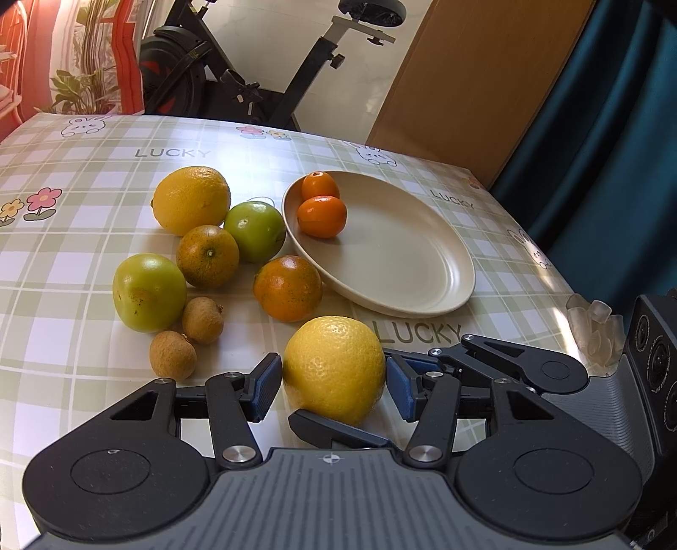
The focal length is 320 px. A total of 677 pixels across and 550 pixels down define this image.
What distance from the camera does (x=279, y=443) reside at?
15.2 cm

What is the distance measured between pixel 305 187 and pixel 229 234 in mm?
106

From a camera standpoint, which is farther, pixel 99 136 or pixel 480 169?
pixel 480 169

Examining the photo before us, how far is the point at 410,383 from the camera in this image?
10.8 centimetres

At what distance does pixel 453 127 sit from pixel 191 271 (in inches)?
24.58

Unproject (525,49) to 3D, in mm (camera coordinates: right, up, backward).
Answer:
(392, 479, -411)

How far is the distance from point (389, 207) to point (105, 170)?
0.31 meters

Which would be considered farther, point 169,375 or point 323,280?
point 323,280

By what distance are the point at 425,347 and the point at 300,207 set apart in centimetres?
15.0

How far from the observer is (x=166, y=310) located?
153 mm

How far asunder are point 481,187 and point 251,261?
0.54m

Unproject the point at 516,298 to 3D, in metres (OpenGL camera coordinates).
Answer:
(0.217, -0.015, -0.327)

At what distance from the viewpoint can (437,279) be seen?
28.6 centimetres

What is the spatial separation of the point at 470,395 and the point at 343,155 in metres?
0.41

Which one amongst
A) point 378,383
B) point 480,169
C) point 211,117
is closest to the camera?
point 378,383

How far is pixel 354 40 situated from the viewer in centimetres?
95.1

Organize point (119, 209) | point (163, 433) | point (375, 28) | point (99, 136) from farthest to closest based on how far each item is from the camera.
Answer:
point (375, 28) > point (99, 136) > point (119, 209) > point (163, 433)

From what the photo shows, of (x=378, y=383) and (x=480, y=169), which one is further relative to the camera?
(x=480, y=169)

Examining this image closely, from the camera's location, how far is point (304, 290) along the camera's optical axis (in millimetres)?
190

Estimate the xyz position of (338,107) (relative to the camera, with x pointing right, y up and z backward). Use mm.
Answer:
(30, 748, -1180)

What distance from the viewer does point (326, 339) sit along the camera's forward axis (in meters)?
0.14

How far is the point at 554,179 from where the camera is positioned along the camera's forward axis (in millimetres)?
509

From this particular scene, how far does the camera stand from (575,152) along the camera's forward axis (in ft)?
1.48
